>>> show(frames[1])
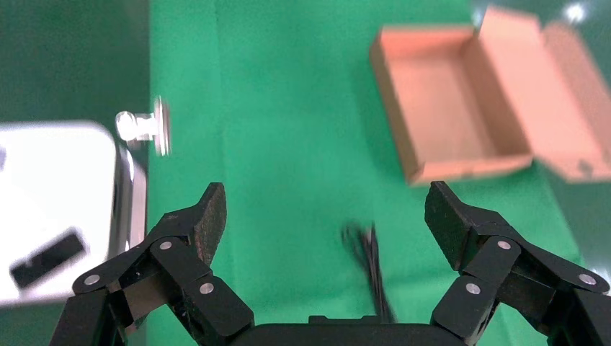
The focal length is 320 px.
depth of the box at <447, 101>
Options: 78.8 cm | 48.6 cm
48.6 cm
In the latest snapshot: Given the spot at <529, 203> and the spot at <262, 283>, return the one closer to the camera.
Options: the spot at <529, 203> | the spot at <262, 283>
the spot at <262, 283>
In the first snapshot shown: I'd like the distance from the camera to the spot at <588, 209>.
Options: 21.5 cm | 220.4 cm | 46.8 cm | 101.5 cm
46.8 cm
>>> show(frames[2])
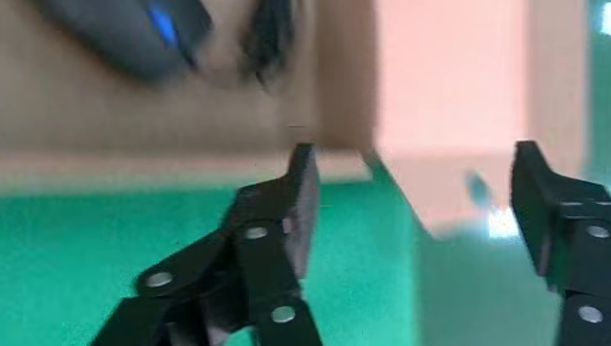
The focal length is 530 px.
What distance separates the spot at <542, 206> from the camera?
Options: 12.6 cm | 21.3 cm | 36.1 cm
12.6 cm
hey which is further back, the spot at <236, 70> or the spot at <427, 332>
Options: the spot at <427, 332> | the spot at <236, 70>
the spot at <427, 332>
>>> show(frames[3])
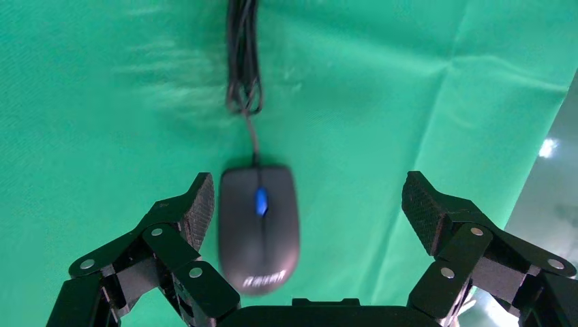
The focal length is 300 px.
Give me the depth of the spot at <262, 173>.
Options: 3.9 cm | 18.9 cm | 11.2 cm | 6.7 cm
18.9 cm
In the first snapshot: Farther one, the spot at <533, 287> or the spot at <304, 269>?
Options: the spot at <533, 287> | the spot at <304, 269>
the spot at <304, 269>
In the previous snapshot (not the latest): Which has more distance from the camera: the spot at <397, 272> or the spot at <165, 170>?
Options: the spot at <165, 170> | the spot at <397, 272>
the spot at <397, 272>
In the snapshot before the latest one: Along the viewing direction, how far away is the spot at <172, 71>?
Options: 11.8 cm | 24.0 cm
24.0 cm
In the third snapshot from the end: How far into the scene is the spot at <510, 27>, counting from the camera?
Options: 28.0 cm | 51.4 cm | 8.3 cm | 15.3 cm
51.4 cm
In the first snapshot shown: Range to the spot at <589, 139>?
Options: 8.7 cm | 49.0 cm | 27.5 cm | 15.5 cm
49.0 cm
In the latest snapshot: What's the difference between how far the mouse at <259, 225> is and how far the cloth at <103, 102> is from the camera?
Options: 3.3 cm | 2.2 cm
3.3 cm
